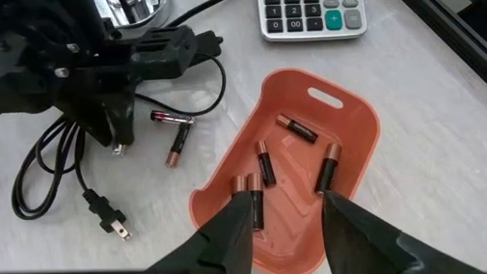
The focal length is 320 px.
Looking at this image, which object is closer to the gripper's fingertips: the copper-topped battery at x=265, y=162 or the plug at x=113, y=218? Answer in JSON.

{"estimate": "copper-topped battery"}

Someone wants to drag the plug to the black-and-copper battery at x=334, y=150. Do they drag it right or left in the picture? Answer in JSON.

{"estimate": "right"}

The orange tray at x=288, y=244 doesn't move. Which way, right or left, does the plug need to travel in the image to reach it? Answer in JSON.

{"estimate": "right"}

